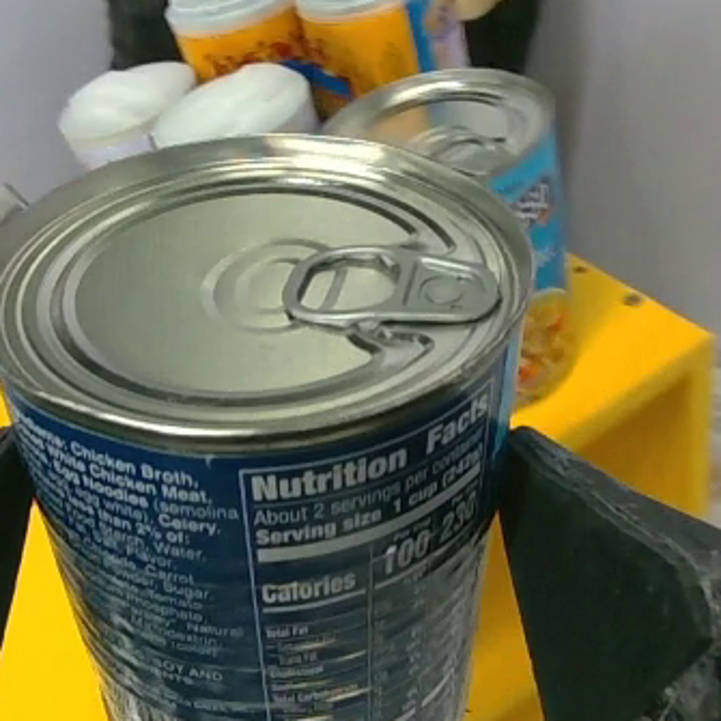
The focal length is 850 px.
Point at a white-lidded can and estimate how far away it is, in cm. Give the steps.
Position in the image: (106, 119)
Endpoints: (60, 132), (187, 92)
Size in the image = sqrt((187 - 60)^2 + (132 - 92)^2) = 133 px
True size ≈ 6.1 cm
Distance = focal length * true size / size in the image = 850 * 6.1 / 133 = 39.0 cm
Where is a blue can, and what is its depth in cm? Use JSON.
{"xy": [250, 338], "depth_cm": 10.9}
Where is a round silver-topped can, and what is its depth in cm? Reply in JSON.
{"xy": [474, 119], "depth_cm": 30.2}
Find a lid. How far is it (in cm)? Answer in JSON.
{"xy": [222, 291], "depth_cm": 11.8}
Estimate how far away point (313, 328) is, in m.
0.110
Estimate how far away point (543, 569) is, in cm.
12.1
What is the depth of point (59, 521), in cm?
12.0
